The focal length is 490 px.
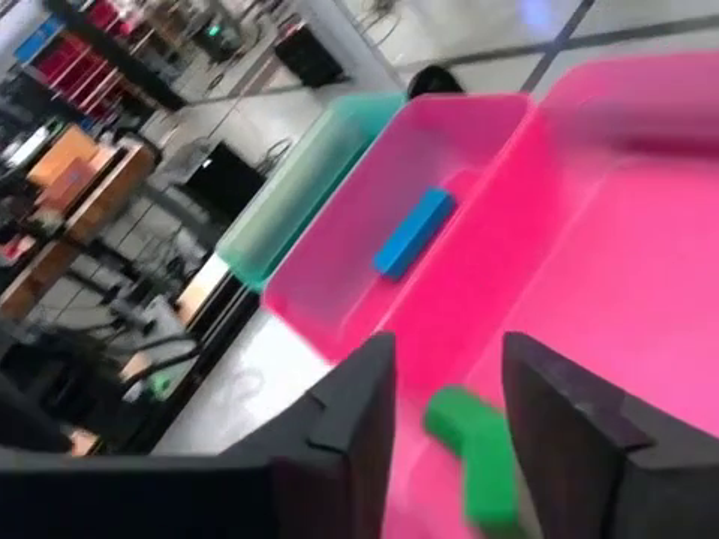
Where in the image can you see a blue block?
[414, 232]

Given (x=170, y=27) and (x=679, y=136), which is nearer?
(x=679, y=136)

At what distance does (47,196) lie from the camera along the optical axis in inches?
65.73

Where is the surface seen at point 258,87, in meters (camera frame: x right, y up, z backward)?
(-0.790, 1.442, -3.951)

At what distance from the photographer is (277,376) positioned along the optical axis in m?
0.398

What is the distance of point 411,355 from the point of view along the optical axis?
0.254 meters

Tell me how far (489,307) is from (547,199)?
72 mm

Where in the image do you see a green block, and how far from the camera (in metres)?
[471, 448], 0.212 metres

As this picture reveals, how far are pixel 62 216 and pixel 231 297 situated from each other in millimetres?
1399

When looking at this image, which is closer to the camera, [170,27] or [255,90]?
[255,90]

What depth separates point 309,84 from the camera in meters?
3.287

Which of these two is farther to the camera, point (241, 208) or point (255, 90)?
point (255, 90)

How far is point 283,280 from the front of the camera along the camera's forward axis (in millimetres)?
347

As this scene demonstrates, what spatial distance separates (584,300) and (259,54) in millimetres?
4637

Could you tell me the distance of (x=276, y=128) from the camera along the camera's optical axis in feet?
10.618

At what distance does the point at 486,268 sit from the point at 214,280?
406 millimetres

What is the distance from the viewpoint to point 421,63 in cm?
256.3

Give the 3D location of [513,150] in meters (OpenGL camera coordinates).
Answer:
(0.082, 0.064, -0.254)

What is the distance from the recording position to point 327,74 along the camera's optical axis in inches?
123.24
